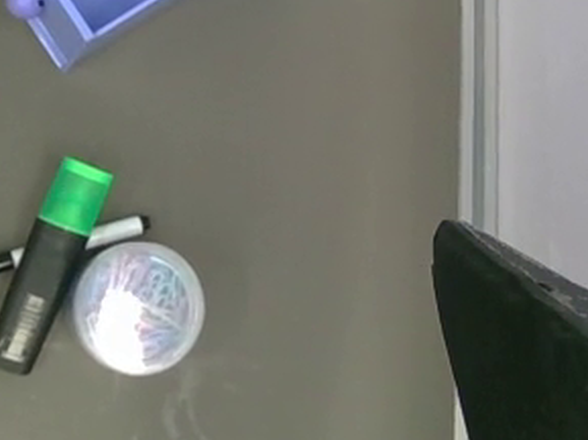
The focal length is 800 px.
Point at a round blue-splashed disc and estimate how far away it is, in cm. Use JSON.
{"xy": [139, 298], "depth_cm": 35.8}
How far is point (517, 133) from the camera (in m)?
0.516
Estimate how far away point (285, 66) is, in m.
0.459
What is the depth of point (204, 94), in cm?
44.1
